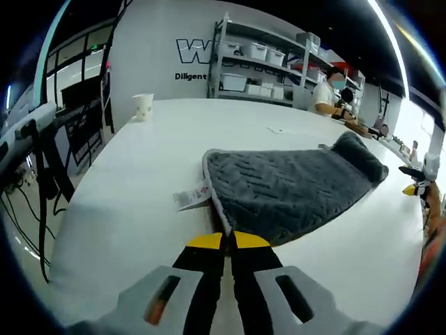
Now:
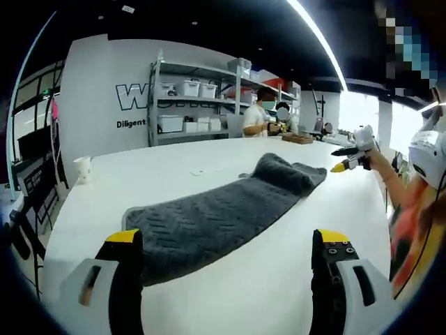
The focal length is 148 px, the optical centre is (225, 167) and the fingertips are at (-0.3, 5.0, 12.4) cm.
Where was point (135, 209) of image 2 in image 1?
[218, 152]
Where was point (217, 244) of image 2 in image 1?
[322, 209]
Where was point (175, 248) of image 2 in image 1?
[280, 206]
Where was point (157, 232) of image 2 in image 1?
[252, 183]
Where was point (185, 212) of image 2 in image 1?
[279, 167]
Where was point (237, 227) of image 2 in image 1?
[334, 196]
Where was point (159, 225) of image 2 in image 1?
[253, 175]
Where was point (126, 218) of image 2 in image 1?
[207, 160]
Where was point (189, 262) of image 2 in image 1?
[297, 225]
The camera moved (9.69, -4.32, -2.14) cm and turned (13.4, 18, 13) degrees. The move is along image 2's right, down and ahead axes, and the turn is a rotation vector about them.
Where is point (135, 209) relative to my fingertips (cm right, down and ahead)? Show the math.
Same point in image 1: (218, 152)
Lens distortion: too large to triangulate
Estimated depth ≈ 25.0 cm
Right of the camera ≈ -18.1 cm
Down from the camera ≈ 8.5 cm
Offset = (right, down, depth) − fingertips = (-18.1, 8.5, 25.0) − (-0.3, 5.0, 12.4) = (-17.8, 3.5, 12.6) cm
If I closed now, would that point be between the fingertips? no
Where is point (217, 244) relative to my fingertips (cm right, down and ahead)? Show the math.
Same point in image 1: (322, 209)
Lens distortion: too large to triangulate
Estimated depth ≈ 19.2 cm
Right of the camera ≈ -1.2 cm
Down from the camera ≈ 11.1 cm
Offset = (right, down, depth) − fingertips = (-1.2, 11.1, 19.2) − (-0.3, 5.0, 12.4) = (-0.9, 6.1, 6.8) cm
If I closed now, would that point be between the fingertips? no
